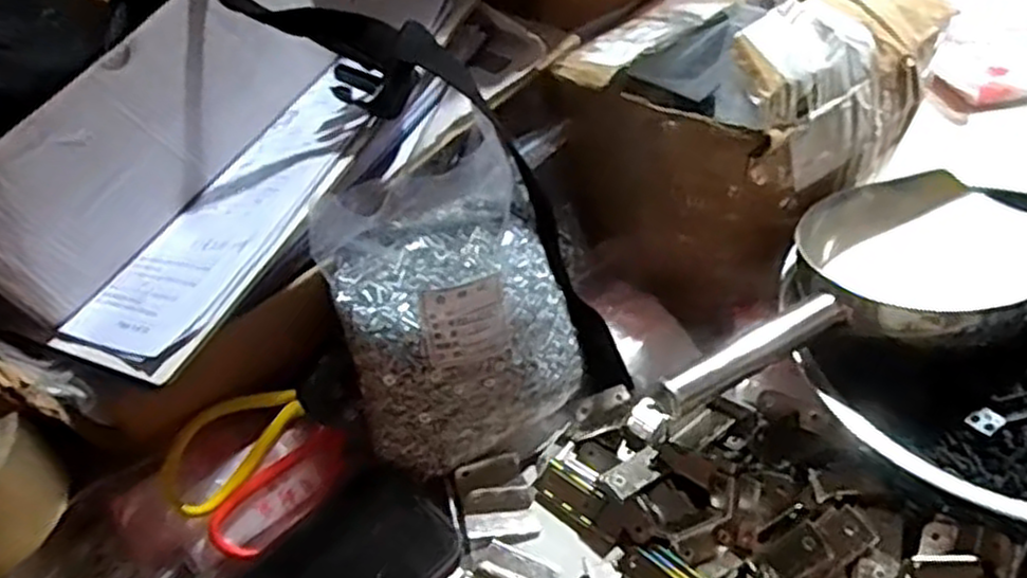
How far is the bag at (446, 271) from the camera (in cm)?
46.9
